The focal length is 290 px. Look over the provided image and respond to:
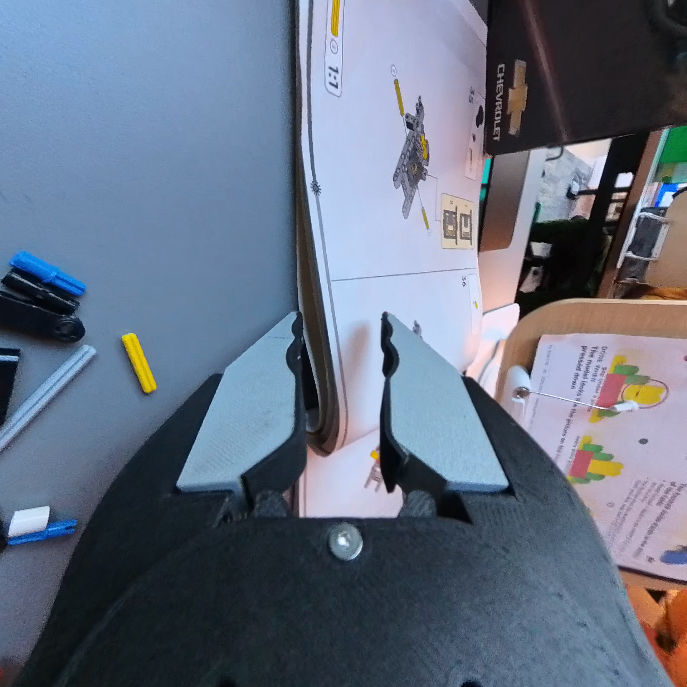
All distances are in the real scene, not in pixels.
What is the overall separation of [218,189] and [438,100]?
161 millimetres

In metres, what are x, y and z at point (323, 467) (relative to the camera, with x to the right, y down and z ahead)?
(-0.014, 0.084, 0.196)

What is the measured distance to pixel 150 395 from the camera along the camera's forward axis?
113 mm

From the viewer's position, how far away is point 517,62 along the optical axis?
7.84 inches

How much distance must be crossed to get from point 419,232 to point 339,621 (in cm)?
19.5

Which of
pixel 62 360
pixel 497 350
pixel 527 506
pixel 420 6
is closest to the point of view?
pixel 527 506

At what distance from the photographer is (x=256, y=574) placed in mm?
46

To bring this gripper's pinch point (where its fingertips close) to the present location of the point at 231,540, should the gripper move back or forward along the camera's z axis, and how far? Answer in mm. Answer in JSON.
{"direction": "back", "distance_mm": 103}

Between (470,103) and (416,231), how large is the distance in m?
0.111

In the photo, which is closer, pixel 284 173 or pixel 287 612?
pixel 287 612

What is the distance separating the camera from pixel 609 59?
0.172m

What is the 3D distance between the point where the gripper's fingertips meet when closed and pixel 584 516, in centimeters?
11.7

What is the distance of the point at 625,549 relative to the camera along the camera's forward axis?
31.4cm

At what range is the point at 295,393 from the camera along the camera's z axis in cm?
8.6

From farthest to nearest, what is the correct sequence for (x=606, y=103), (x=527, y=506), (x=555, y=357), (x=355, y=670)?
1. (x=555, y=357)
2. (x=606, y=103)
3. (x=527, y=506)
4. (x=355, y=670)

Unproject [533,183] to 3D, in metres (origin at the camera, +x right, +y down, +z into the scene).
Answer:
(0.230, -0.194, 0.349)

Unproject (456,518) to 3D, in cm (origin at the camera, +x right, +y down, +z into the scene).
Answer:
(2.4, 3.8, 6.2)

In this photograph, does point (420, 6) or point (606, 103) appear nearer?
point (420, 6)

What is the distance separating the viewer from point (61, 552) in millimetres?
106

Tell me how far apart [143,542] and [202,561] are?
0.58 inches

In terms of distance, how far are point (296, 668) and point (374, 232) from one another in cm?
16.5

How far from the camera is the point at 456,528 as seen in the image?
0.169ft

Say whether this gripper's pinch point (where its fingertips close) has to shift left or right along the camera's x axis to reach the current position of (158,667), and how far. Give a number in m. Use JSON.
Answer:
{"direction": "left", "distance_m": 0.024}

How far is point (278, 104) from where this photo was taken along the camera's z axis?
118 millimetres

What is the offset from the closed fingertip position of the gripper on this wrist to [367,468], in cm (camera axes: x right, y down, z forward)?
(2.0, 11.8, 8.6)

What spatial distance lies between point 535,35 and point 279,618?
31.1 cm

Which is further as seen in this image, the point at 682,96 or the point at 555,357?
the point at 555,357
